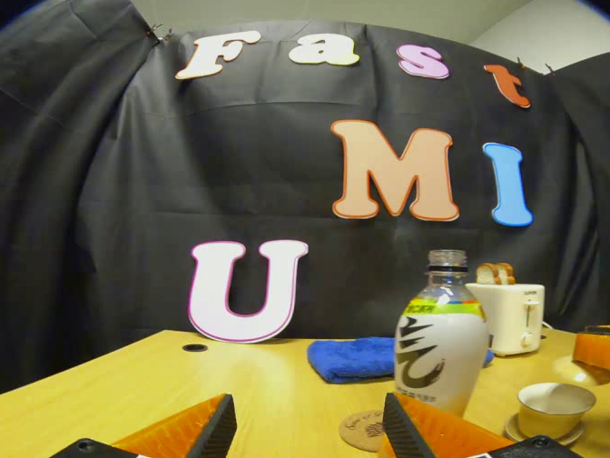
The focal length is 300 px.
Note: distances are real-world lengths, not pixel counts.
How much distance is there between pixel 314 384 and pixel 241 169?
658 mm

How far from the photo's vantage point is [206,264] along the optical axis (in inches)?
29.37

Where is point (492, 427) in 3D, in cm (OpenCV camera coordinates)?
(21.8, 24.6, 20.3)

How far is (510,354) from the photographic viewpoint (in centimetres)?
46.4

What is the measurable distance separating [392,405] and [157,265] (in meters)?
0.77

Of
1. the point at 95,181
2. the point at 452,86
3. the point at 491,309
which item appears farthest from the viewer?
the point at 452,86

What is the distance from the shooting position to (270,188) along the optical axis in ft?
2.61

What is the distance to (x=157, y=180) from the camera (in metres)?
0.79

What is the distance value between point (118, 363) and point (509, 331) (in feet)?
2.57

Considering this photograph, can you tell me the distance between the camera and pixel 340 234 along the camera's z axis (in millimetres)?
772

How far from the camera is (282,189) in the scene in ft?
2.61

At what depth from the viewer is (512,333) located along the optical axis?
468 millimetres

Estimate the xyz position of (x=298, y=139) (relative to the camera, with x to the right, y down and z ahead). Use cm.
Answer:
(-2.0, -29.6, 80.8)

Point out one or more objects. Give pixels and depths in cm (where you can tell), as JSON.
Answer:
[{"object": "round cork coaster", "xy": [363, 431], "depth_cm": 23.4}, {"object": "white toaster", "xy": [513, 314], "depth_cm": 48.0}, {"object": "capless water bottle", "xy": [442, 347]}, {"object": "cream teacup", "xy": [552, 405]}, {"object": "folded blue towel", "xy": [351, 359], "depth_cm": 44.3}]

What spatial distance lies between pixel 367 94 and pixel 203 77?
56.4cm

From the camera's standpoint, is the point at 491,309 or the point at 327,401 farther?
the point at 491,309

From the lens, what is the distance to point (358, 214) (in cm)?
76.0
